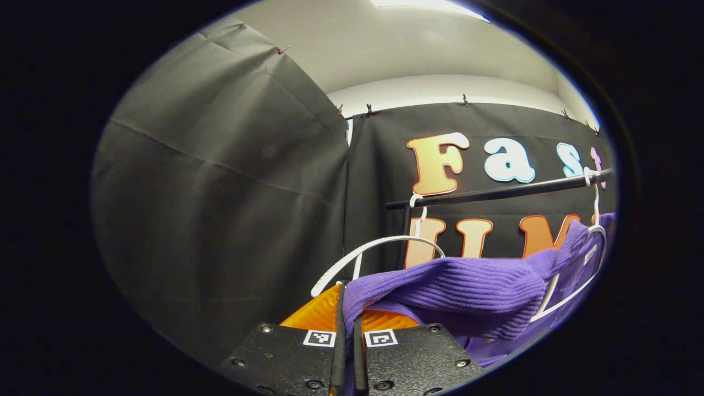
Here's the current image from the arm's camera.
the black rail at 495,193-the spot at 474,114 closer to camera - The black rail at 495,193.
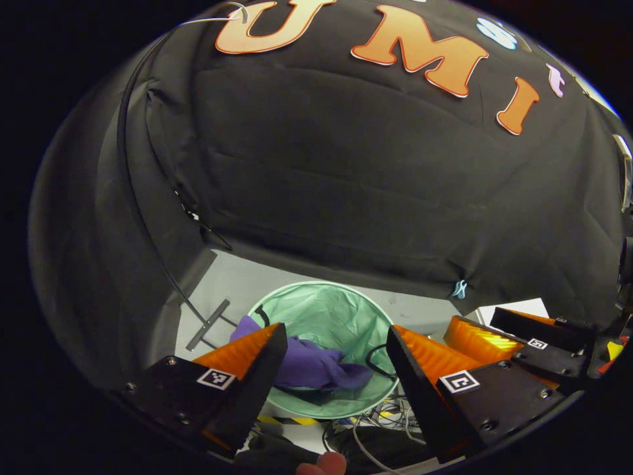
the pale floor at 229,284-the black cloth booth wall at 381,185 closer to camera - The black cloth booth wall.
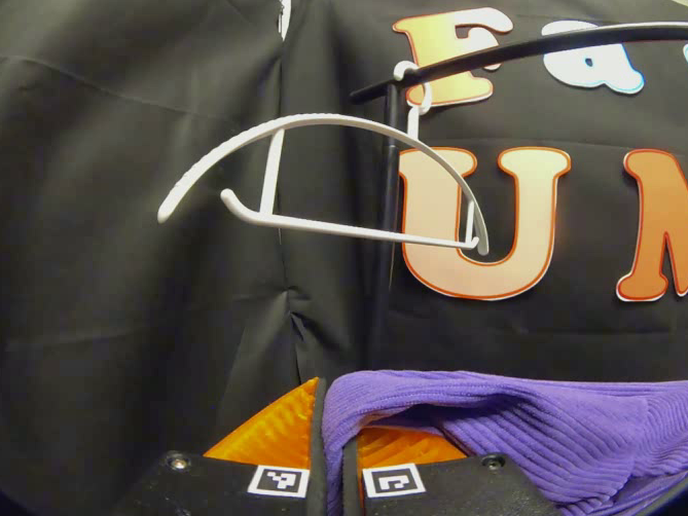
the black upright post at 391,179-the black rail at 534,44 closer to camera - The black rail.
